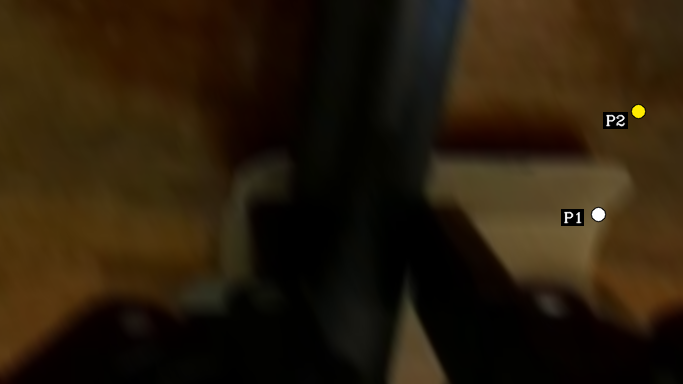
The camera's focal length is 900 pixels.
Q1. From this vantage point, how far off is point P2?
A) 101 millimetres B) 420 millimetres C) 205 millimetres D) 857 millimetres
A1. C

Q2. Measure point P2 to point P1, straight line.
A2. 25 millimetres

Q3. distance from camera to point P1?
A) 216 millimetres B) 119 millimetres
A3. A

